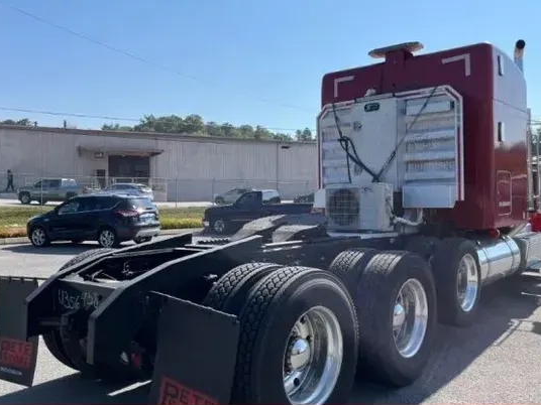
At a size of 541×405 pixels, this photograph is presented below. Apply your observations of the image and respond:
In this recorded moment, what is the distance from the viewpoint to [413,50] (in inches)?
285

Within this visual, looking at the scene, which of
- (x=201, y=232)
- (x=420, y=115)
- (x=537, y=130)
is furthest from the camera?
(x=201, y=232)

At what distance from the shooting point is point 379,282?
15.5ft

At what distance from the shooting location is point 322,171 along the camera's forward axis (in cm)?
782

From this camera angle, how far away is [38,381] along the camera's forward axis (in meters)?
4.98

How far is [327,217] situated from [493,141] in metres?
2.12

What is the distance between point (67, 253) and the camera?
50.5 feet

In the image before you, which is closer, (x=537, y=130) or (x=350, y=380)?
(x=350, y=380)

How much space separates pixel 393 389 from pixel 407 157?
10.2 feet

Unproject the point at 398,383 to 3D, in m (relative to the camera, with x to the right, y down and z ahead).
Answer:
(1.00, 1.43, 4.69)

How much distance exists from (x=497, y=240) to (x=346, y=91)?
109 inches

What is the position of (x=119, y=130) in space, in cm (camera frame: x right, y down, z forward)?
(-1397, -668, 5507)

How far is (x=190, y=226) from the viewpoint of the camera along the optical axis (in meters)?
24.1

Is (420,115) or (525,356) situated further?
(420,115)

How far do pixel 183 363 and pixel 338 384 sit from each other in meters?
1.24

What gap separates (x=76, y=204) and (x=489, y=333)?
13.6 m

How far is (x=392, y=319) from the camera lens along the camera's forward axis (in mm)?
4699

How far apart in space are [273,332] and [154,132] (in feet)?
157

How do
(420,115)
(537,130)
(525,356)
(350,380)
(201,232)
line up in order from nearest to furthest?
(350,380)
(525,356)
(420,115)
(537,130)
(201,232)

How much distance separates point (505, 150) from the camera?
23.9 ft

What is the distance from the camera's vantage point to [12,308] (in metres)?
4.50

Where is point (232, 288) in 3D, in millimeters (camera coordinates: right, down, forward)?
(-242, 551, 3806)

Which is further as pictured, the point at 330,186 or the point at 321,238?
the point at 330,186
